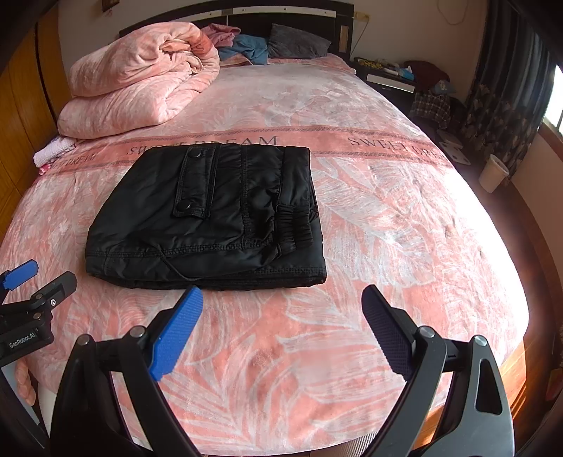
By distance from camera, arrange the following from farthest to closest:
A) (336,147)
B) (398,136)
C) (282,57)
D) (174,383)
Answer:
(282,57), (398,136), (336,147), (174,383)

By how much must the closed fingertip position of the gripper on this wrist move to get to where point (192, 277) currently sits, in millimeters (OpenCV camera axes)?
(-95, 11, 76)

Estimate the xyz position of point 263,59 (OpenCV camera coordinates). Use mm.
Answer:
(-124, -1056, 1019)

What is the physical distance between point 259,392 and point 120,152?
651mm

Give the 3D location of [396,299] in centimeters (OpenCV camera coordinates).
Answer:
(15.0, 9.1, 24.9)

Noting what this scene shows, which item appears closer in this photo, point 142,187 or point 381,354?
point 381,354

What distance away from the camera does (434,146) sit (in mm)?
538

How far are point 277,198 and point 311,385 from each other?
21.3 centimetres

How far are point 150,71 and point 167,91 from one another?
0.108 meters

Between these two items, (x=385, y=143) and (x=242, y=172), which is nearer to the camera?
(x=242, y=172)

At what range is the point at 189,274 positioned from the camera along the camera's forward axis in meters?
0.202

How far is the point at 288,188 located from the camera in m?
0.246

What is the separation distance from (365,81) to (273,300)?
1.625 m

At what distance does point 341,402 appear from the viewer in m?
0.173

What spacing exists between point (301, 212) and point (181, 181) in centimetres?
16.1

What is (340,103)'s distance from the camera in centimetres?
62.2

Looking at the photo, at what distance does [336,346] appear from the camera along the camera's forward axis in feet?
0.712

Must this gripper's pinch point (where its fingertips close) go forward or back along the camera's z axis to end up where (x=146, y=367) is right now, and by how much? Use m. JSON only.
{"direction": "back", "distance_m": 0.079}

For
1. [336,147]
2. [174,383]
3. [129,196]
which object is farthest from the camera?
[336,147]

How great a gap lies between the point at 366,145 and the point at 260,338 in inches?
18.50

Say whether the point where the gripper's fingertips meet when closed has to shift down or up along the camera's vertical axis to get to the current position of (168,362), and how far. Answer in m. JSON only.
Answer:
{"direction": "down", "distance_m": 0.018}

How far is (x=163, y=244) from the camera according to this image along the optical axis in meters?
0.212

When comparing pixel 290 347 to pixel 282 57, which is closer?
pixel 290 347

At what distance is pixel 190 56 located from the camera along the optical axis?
1.928 feet

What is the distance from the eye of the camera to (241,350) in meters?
0.215

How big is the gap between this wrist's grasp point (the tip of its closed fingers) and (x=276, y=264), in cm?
9.9

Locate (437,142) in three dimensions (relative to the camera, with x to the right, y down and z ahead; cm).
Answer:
(145.2, -83.2, 152.8)
